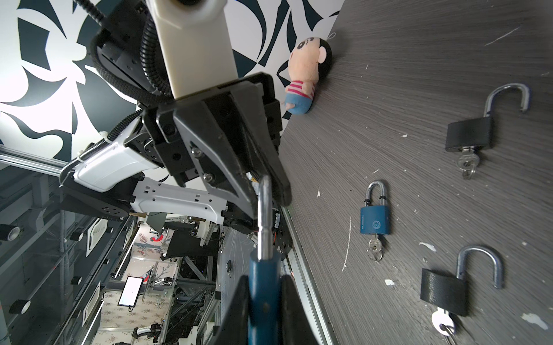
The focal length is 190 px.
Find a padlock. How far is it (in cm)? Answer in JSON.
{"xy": [375, 214], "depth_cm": 25.6}
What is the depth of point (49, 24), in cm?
48.8
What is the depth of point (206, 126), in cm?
11.2
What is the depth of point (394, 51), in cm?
32.0
